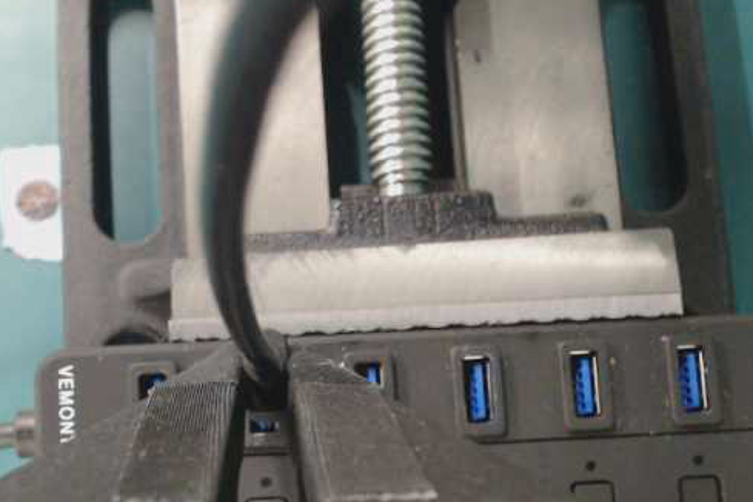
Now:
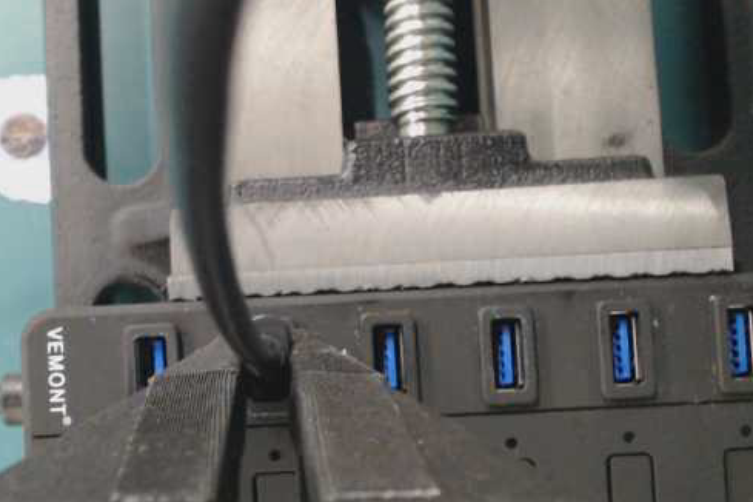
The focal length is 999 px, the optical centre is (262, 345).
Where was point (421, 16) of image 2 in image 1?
[398, 89]
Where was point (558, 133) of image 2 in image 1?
[524, 194]
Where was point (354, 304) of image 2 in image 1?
[339, 344]
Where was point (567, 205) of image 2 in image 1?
[530, 255]
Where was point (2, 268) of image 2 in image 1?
[16, 321]
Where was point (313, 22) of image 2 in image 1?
[302, 96]
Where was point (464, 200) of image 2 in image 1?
[437, 252]
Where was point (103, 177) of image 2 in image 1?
[111, 237]
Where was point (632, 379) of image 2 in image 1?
[593, 413]
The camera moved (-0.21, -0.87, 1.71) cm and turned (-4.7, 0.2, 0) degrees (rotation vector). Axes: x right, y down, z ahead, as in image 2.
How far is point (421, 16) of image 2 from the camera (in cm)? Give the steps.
Match in image 1: (398, 89)
Lens distortion: small
With the camera's turn undone = (398, 89) rotated by (4.7, -0.2, 0) degrees = (398, 0)
Disparity in x = 398 - 421 = -23 px
Pixels from centre = 398 - 262 = 136 px
Depth = (focal length * move right - pixels from centre * move ahead) / disparity = (999 * (-0.21) - 136 * 1.71) / (-23) = (-209.79 - 232.56) / (-23) = -442.35 / (-23) = 19.2 cm
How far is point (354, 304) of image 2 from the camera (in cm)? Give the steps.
Match in image 1: (339, 344)
Lens distortion: small
With the camera's turn undone = (339, 344) rotated by (4.7, -0.2, 0) degrees = (336, 262)
Disparity in y = 262 - 304 = -42 px
Pixels from centre = 262 - 345 = -83 px
Depth = (focal length * move down - pixels from centre * move ahead) / disparity = (999 * (-0.87) - (-83) * 1.71) / (-42) = (-869.13 - (-141.93)) / (-42) = -727.2 / (-42) = 17.3 cm
